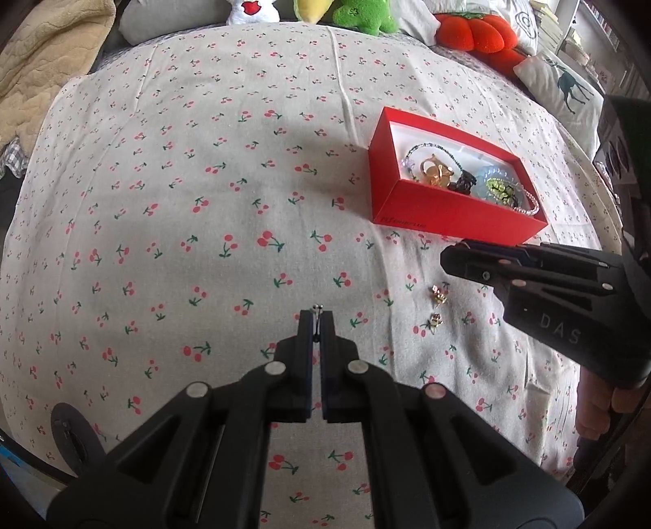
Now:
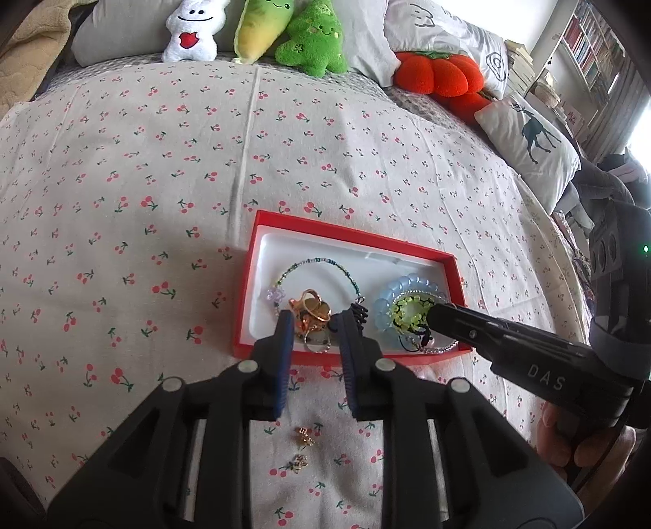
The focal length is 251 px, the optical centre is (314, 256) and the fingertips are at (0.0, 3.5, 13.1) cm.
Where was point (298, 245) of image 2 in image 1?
[414, 136]
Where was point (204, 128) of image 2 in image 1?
[300, 68]
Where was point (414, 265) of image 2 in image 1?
[493, 162]
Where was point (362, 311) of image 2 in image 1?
[471, 175]
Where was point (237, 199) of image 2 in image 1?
[349, 113]
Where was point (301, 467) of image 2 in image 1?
[437, 326]
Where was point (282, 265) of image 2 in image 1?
[407, 146]
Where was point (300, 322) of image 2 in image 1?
[431, 180]
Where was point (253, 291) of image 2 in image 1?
[396, 155]
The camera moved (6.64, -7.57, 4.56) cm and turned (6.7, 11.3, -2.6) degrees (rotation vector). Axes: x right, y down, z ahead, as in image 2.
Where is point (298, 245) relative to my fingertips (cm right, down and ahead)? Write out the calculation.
Same point in image 1: (414, 136)
Lens distortion: too large to triangulate
Depth by eye ≈ 17.9 cm
Right of the camera = (x − centre x) × depth / focal length = (298 − 314) × 17.9 / 251 = -1.1 cm
Down from the camera = (y − centre y) × depth / focal length = (245 − 256) × 17.9 / 251 = -0.8 cm
Offset = (right, down, depth) − fingertips = (-1.1, -0.8, 17.9) − (0.0, 3.5, 13.1) = (-1.1, -4.3, 4.8) cm
Is that point where the fingertips would close? no
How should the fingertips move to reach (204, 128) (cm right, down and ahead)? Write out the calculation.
Same point in image 1: (300, 68)
Lens distortion: too large to triangulate
Depth by eye ≈ 24.8 cm
Right of the camera ≈ -13.0 cm
Down from the camera ≈ -15.0 cm
Offset = (right, down, depth) − fingertips = (-13.0, -15.0, 24.8) − (0.0, 3.5, 13.1) = (-13.0, -18.5, 11.7) cm
Is that point where the fingertips would close? no
